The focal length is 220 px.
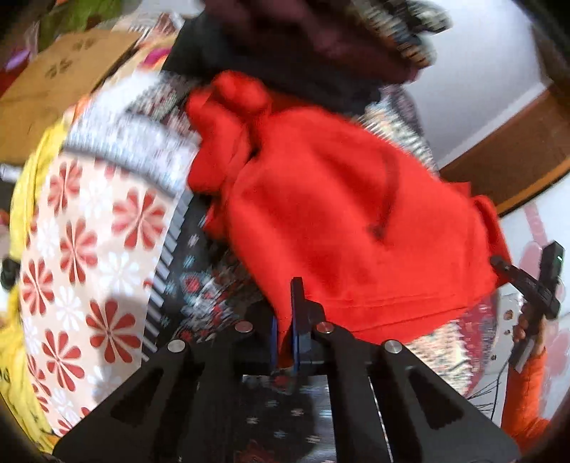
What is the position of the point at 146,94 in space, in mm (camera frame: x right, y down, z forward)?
(-127, -123, 140)

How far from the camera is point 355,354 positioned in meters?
0.063

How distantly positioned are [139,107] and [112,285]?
142 millimetres

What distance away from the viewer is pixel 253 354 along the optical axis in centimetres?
6.8

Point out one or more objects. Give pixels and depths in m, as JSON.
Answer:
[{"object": "red jacket", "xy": [331, 214], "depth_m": 0.143}, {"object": "patchwork bedspread", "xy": [107, 221], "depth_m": 0.104}]

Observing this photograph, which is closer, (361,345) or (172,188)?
(361,345)

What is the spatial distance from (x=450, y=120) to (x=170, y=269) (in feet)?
7.204

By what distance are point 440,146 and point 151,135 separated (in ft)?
7.768

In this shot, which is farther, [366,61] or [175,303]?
[366,61]

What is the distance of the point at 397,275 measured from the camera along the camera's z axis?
6.38 inches

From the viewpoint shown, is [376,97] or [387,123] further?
[387,123]

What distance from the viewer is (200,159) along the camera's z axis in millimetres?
151

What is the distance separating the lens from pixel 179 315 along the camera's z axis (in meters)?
0.114

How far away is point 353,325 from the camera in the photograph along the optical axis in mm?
129

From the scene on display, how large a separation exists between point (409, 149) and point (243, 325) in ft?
1.616

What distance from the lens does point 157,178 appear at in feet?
0.434

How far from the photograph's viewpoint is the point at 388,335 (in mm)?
132

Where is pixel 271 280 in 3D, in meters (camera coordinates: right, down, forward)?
(-0.007, 0.025, 0.107)
